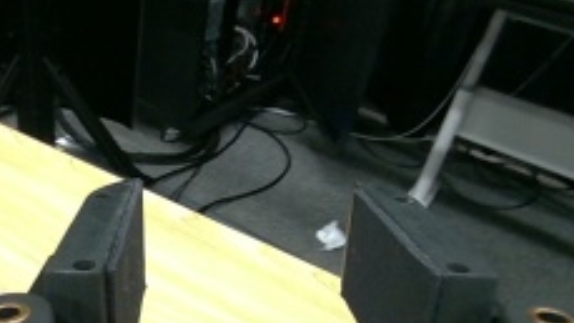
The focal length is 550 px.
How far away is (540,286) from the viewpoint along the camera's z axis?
4.931 ft

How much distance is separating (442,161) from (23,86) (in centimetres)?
113.4

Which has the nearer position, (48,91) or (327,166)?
(48,91)

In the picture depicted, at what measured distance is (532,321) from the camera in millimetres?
70

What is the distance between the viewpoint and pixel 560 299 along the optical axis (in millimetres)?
1480

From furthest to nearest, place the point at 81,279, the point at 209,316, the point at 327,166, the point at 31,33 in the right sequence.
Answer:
the point at 327,166, the point at 31,33, the point at 209,316, the point at 81,279

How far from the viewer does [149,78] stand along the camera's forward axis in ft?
5.30

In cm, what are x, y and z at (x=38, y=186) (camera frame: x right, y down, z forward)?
(-22.2, 2.1, 46.0)

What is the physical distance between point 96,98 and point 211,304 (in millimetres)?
1407

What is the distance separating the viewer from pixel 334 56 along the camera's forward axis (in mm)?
1722

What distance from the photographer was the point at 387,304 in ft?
0.30

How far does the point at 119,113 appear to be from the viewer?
170.0cm

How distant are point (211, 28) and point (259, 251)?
134.2 centimetres

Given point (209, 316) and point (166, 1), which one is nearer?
point (209, 316)

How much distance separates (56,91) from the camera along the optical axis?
52.37 inches

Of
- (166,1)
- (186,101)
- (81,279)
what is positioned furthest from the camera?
(186,101)

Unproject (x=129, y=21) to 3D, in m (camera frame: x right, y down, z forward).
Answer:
(-0.441, -0.391, 1.503)

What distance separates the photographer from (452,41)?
1889mm

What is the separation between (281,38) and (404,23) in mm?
428

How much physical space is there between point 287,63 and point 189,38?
0.65m

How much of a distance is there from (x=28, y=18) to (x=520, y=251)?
56.41 inches

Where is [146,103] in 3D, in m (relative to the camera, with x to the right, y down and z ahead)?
(-0.438, -0.180, 1.668)

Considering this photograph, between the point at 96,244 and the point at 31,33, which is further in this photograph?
the point at 31,33
